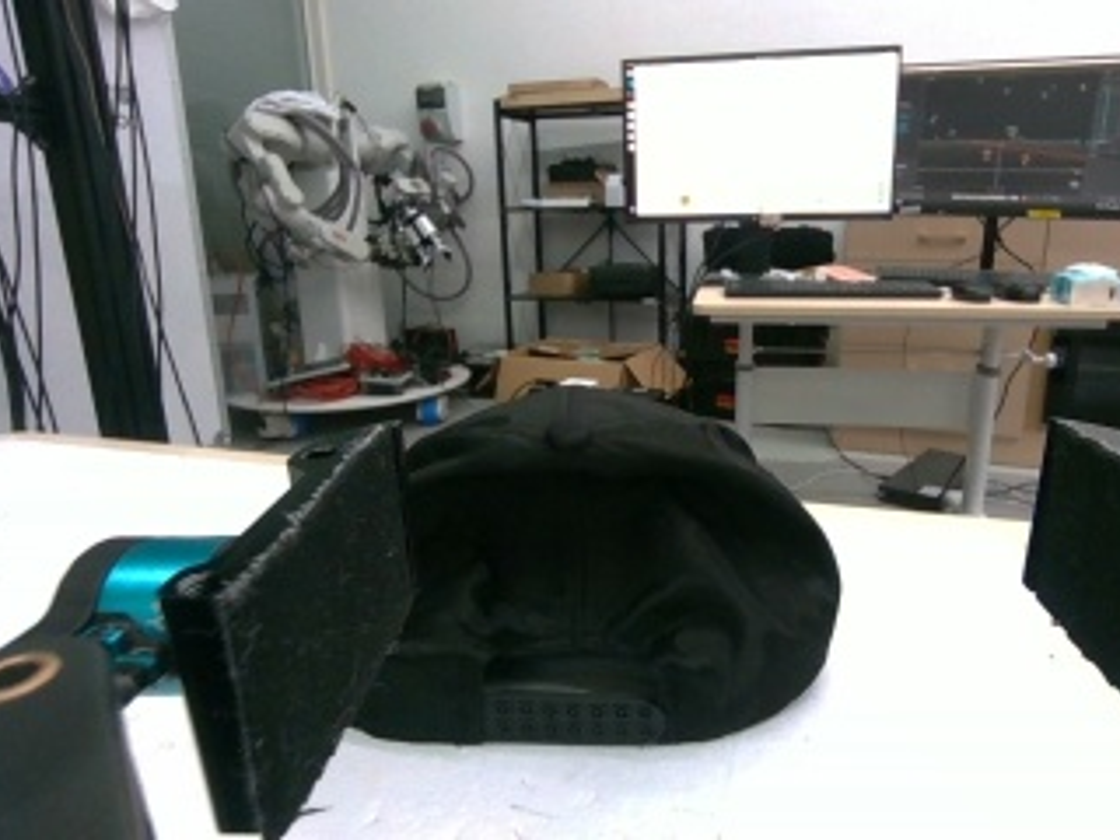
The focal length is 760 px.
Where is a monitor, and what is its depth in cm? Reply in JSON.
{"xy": [761, 131], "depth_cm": 173.3}
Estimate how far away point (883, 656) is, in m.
0.331
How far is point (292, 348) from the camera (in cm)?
311.9
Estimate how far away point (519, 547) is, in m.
0.295
